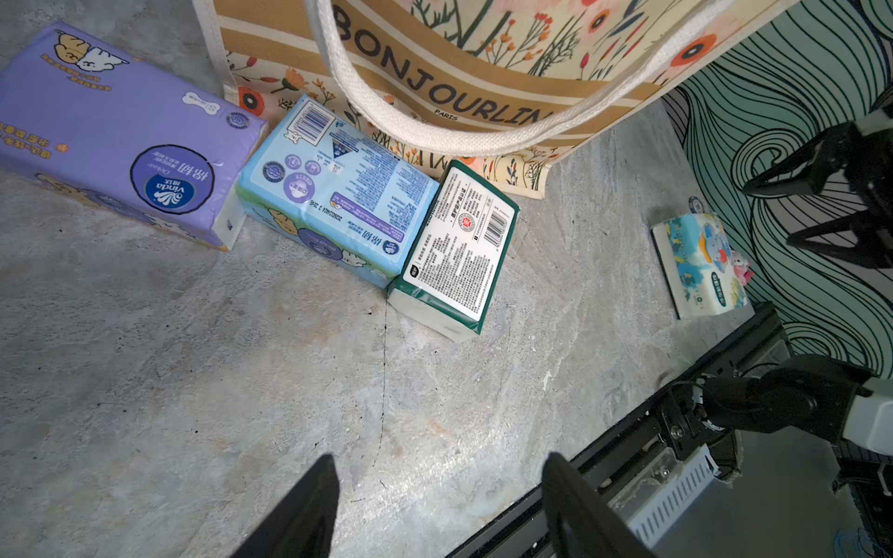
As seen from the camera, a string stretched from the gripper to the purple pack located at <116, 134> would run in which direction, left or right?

Left.

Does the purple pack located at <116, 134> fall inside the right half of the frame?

No.

